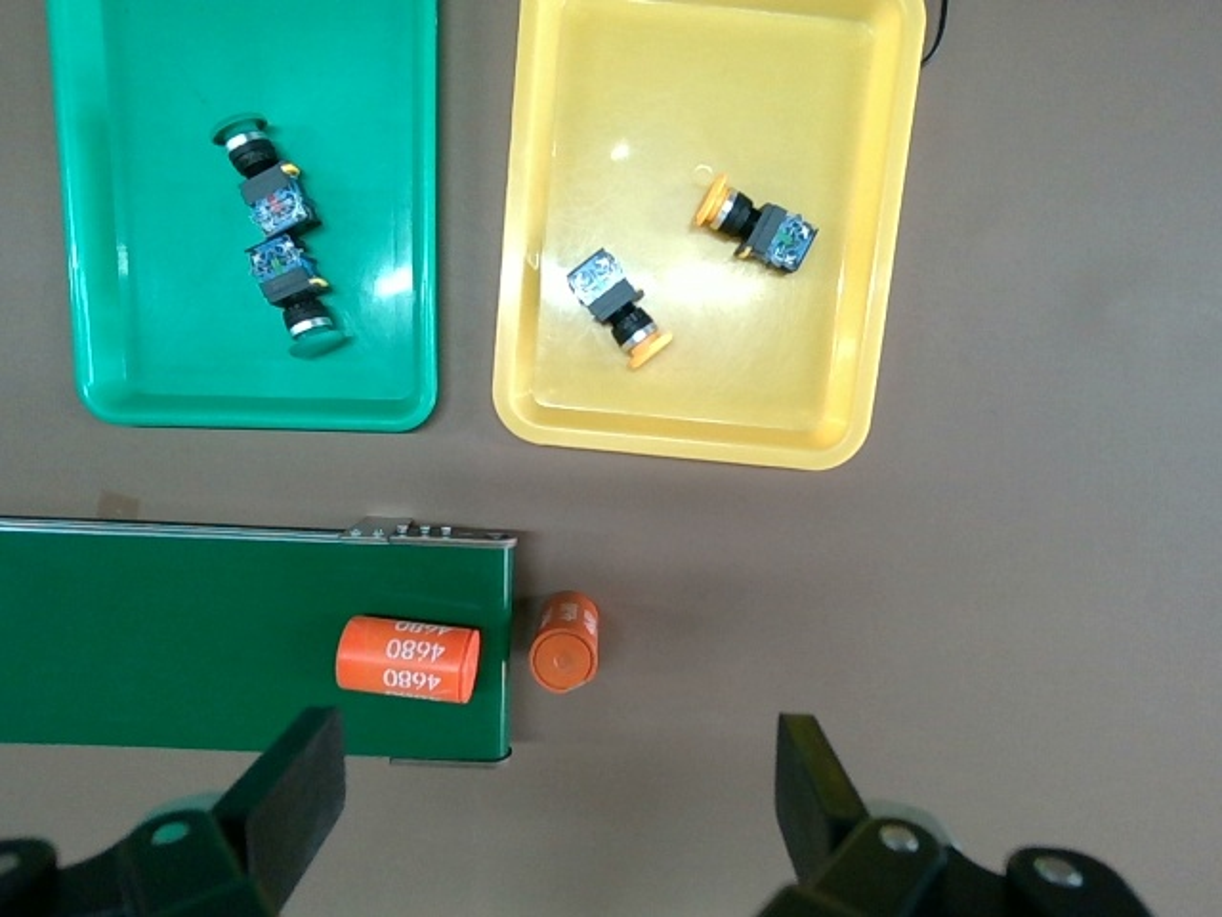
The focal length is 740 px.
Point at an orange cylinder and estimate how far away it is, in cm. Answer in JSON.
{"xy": [388, 658], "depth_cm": 46.7}
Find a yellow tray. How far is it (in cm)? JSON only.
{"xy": [646, 96], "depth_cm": 51.2}
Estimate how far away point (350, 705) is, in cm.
49.9
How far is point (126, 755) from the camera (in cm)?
57.6
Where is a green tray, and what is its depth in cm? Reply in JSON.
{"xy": [180, 339], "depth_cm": 53.3}
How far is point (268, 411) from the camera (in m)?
0.522
